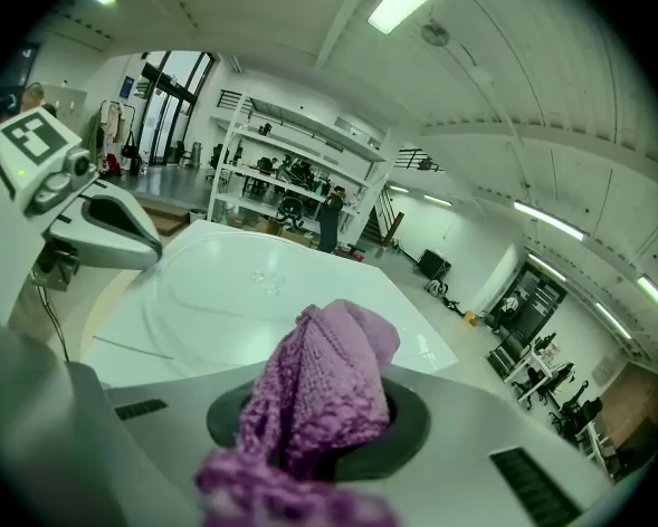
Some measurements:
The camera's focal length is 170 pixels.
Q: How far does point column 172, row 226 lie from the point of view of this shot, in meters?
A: 1.74 metres.
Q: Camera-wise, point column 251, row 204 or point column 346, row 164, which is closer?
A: That's point column 251, row 204.
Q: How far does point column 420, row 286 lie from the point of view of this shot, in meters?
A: I'd estimate 4.34 metres.
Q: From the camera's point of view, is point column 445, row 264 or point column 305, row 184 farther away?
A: It would be point column 445, row 264.
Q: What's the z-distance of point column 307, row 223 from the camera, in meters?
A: Roughly 2.30 metres.
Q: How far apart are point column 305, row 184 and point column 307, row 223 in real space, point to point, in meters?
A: 0.56 metres
